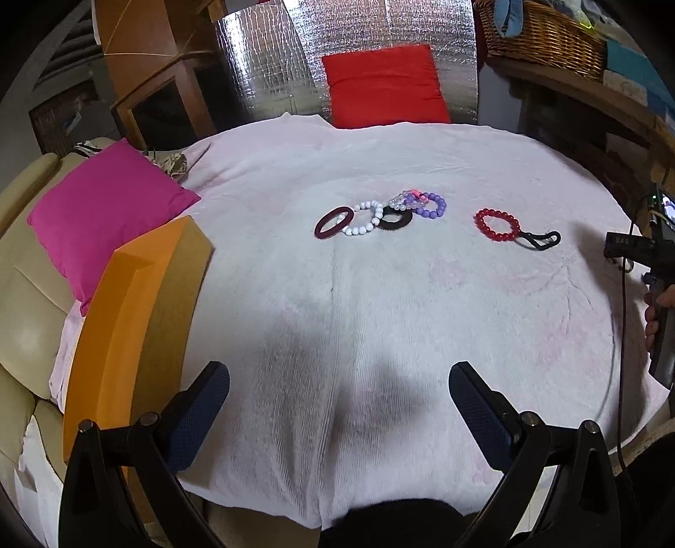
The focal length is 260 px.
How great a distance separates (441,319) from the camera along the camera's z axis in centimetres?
21.4

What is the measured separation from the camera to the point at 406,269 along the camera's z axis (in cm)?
25.6

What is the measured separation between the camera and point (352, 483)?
0.159 meters

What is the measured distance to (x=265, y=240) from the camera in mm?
338

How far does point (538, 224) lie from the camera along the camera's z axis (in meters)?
0.264

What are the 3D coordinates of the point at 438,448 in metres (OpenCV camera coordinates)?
(0.076, 0.119, 0.157)

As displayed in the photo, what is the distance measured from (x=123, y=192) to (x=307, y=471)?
0.631 meters

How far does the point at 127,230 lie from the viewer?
0.404 metres

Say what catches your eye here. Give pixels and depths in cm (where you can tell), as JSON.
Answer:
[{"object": "maroon ring", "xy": [333, 221]}, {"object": "pink cushion", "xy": [105, 210]}, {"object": "purple bead bracelet", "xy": [434, 207]}, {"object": "red cushion", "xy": [384, 84], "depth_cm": 65.0}, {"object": "red bead bracelet", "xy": [481, 219]}, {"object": "wicker basket", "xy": [544, 38]}]

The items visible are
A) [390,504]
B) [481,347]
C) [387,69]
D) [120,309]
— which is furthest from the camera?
[387,69]

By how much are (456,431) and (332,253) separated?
22.1cm

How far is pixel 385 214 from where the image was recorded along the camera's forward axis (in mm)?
319

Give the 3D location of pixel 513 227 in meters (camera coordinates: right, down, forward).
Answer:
(0.222, -0.078, 0.266)

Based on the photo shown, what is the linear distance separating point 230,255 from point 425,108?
75.8 cm

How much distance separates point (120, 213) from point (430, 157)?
642 mm

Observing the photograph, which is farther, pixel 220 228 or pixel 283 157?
pixel 283 157

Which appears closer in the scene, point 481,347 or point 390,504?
point 390,504

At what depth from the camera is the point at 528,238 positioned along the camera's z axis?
9.61 inches
